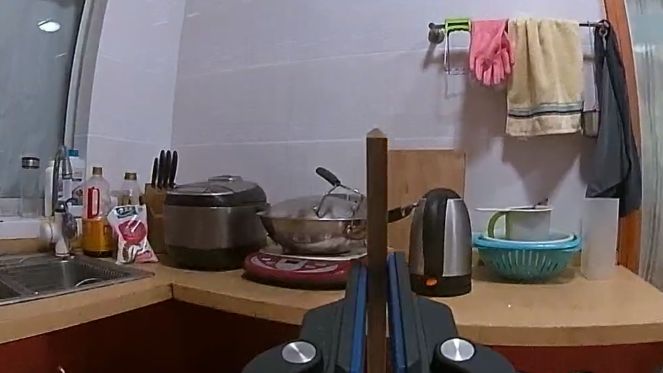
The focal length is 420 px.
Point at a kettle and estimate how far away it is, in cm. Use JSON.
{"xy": [438, 265], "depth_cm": 86.0}
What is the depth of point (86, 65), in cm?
122.9
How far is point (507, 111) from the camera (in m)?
1.183
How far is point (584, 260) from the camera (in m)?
0.985
